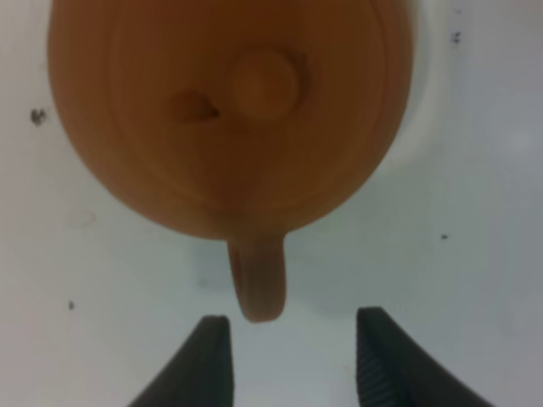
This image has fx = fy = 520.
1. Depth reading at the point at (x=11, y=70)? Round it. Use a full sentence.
The point at (x=11, y=70) appears at a camera distance of 16 centimetres.
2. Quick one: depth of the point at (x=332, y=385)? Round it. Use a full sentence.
The estimated depth of the point at (x=332, y=385) from the camera is 22 centimetres.
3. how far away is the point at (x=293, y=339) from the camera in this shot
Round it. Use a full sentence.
From the lens, the point at (x=293, y=339) is about 21 centimetres away.
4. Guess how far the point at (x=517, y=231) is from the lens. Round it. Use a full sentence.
Looking through the camera, the point at (x=517, y=231) is about 21 centimetres away.
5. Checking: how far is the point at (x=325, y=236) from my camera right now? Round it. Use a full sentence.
The camera is separated from the point at (x=325, y=236) by 20 centimetres.
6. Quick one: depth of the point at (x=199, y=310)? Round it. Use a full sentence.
The picture puts the point at (x=199, y=310) at a depth of 20 centimetres.
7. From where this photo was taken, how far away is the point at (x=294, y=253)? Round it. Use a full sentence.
The picture puts the point at (x=294, y=253) at a depth of 20 centimetres.
